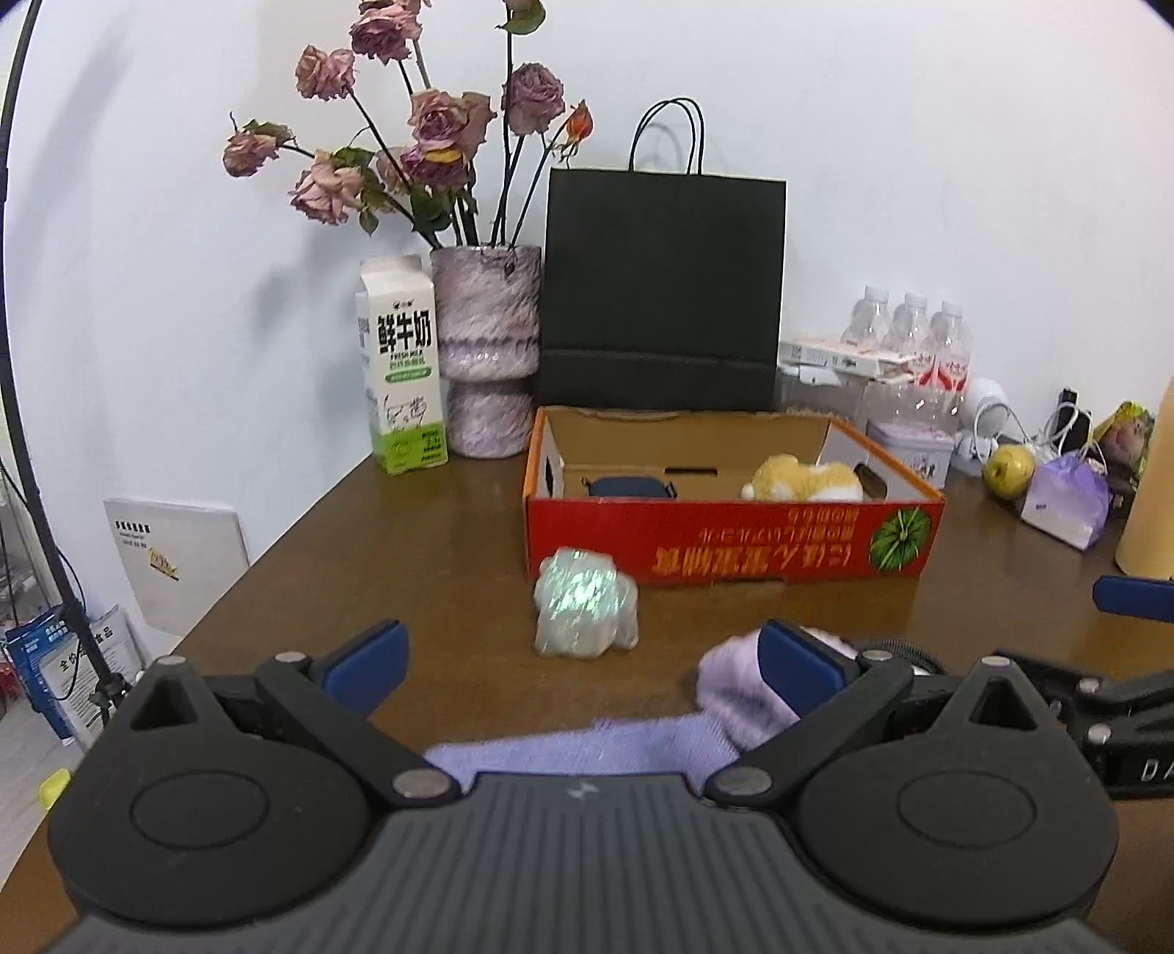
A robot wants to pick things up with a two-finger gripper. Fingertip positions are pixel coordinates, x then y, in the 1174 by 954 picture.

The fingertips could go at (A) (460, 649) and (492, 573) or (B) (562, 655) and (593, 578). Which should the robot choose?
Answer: B

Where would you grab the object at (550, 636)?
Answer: [[520, 599], [655, 622]]

